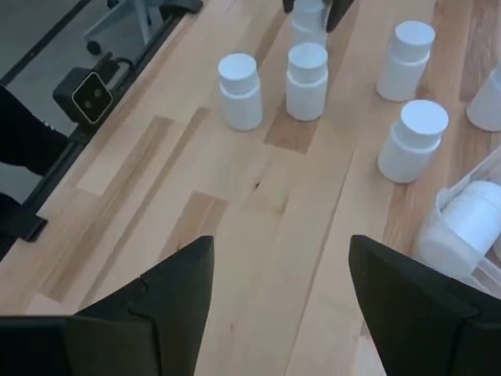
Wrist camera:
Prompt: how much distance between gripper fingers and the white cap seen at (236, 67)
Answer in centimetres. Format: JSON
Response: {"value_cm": 23.9}

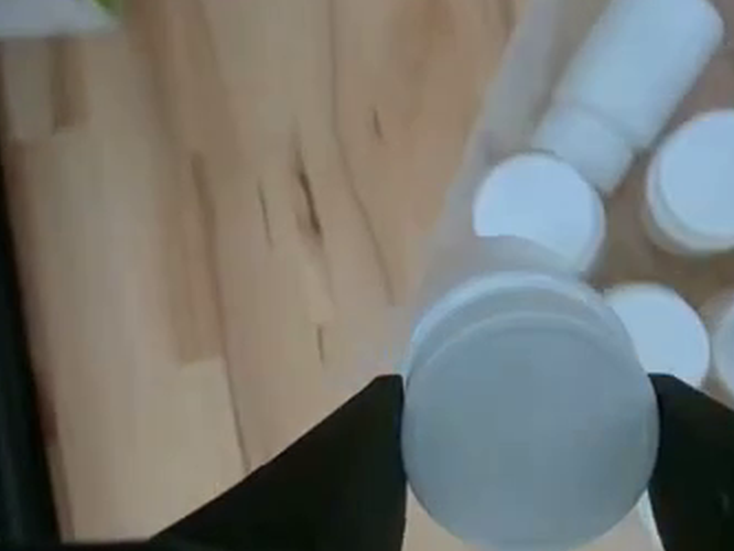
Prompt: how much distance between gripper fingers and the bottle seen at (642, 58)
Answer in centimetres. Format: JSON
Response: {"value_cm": 16.4}

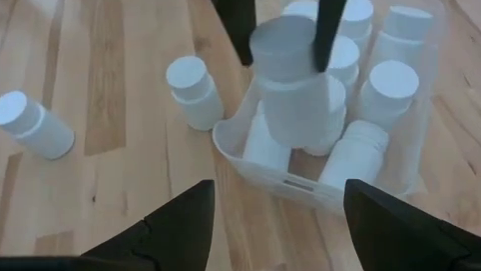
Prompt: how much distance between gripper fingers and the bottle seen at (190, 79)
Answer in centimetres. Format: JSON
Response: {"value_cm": 18.9}

